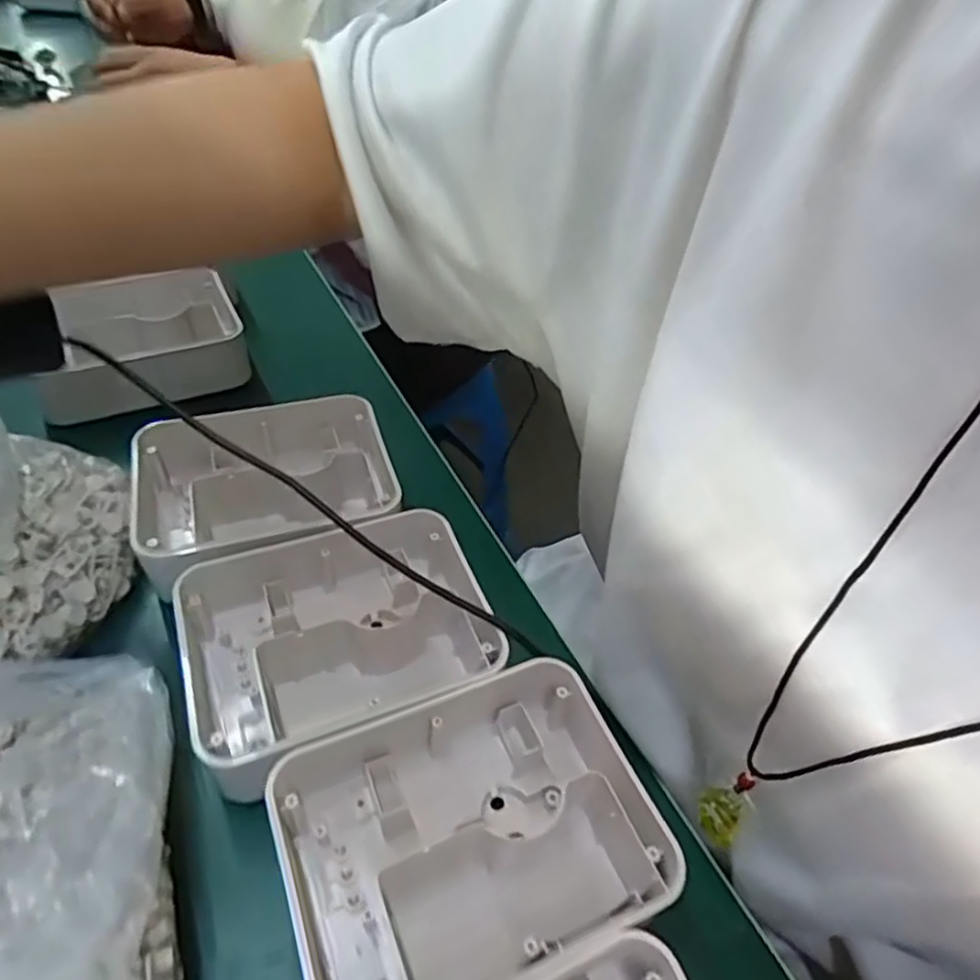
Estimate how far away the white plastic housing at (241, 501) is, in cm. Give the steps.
Endpoints: (129, 524), (378, 426)
Actual size ≈ 14.3 cm
Apparent size = √((378 - 129)² + (524 - 426)²) = 268 px
Focal length ≈ 670 px
Distance = focal length × actual size / apparent size = 670 × 14.3 / 268 = 35.8 cm
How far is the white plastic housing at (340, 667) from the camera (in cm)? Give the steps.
Endpoints: (190, 741), (484, 595)
Actual size ≈ 15.0 cm
Apparent size = √((484 - 190)² + (741 - 595)²) = 328 px
Distance = focal length × actual size / apparent size = 670 × 15.0 / 328 = 30.6 cm
